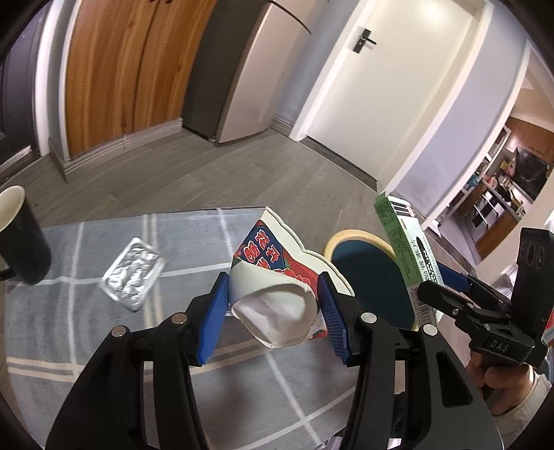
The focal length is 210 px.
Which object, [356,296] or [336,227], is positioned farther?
[336,227]

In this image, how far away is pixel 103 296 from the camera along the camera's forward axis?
0.633 feet

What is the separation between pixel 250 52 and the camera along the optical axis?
64.4 centimetres

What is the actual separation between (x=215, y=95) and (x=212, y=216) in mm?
770

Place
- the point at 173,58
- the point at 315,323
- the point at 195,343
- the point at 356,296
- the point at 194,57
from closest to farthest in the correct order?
the point at 195,343 < the point at 315,323 < the point at 356,296 < the point at 173,58 < the point at 194,57

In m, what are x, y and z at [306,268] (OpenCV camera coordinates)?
(0.020, 0.026, 0.133)

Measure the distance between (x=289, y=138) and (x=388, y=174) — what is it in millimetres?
764

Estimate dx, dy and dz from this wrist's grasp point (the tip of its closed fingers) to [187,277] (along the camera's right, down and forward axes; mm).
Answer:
(-116, 32, 135)

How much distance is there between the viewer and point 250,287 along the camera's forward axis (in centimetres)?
10.3

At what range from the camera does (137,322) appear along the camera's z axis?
197 mm

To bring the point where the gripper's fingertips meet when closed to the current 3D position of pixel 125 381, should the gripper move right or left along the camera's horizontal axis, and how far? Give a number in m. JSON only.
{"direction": "left", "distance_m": 0.045}

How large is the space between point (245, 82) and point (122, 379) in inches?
40.03

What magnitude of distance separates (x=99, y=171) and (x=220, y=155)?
1.811 feet

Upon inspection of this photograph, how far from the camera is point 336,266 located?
47.6 cm

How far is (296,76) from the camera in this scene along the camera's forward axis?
1.151 metres

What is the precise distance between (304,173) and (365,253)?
2.440ft

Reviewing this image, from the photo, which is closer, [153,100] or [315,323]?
[315,323]

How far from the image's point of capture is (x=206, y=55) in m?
0.709

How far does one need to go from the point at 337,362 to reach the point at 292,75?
1506 mm

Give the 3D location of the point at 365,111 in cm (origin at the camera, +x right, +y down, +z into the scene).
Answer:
(66.9, -85.1, 130.9)

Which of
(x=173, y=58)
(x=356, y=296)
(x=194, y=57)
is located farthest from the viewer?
(x=194, y=57)

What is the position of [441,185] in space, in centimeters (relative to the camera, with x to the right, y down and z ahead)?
(114.8, -29.0, 111.7)

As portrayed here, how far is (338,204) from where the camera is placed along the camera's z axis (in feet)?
3.361

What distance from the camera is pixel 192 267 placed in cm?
27.8

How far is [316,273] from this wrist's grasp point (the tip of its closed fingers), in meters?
0.028

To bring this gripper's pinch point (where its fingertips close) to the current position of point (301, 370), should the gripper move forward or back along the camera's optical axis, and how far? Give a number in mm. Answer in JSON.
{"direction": "forward", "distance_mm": 96}

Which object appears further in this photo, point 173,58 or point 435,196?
point 435,196
